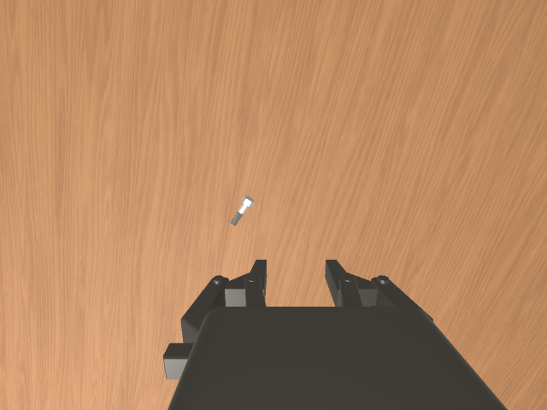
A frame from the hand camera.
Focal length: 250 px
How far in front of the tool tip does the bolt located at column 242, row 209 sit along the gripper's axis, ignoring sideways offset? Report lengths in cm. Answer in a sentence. Along the tool axis, the bolt located at column 242, row 209 sits beyond the tool tip by 8.0 centimeters.
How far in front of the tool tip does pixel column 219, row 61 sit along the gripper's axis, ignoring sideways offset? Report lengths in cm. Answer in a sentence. Along the tool axis, pixel column 219, row 61 sits beyond the tool tip by 8.8 centimeters.
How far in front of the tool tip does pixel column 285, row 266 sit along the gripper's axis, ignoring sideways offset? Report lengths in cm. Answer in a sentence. Along the tool axis, pixel column 285, row 266 sits beyond the tool tip by 8.8 centimeters.
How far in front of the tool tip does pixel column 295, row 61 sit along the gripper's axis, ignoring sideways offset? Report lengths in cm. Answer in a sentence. Along the tool axis, pixel column 295, row 61 sits beyond the tool tip by 8.7 centimeters.
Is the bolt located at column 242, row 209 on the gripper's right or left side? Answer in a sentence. To center on the bolt located at column 242, row 209, the arm must translate left.
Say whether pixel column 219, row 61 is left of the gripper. Yep
